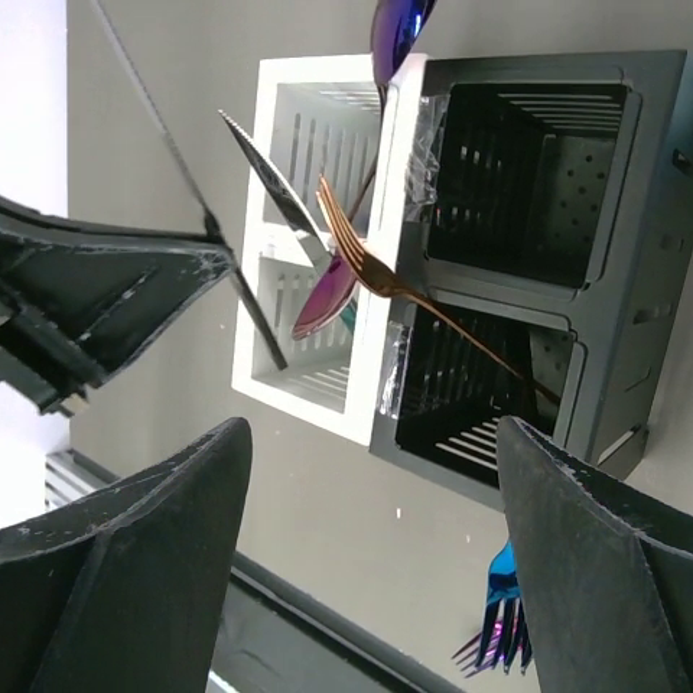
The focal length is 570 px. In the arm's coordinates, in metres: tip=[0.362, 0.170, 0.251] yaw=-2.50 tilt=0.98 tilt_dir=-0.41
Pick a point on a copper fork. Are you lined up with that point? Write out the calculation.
Copper fork: at (373, 273)
Where the gripper would land if lowered vertically: (608, 364)
Gap right in the picture ≈ -0.058 m
Gap up in the picture ≈ 0.047 m
Picture right, in the arm's axes = (cos(yaw), sin(yaw)) = (cos(-2.50), sin(-2.50)) = (-0.801, -0.598)
Picture up, in the arm's axes = (-sin(yaw), cos(yaw)) = (0.598, -0.801)
Move = gap right * picture right + gap up * picture up = -0.058 * (-0.801, -0.598) + 0.047 * (0.598, -0.801) = (0.075, -0.003) m
New position = tip + move = (0.362, 0.170) + (0.075, -0.003) = (0.437, 0.167) m
Length of the move = sqrt(0.075^2 + (-0.003)^2) = 0.075 m
Lined up (within 0.02 m)? 0.075 >= 0.02, so no
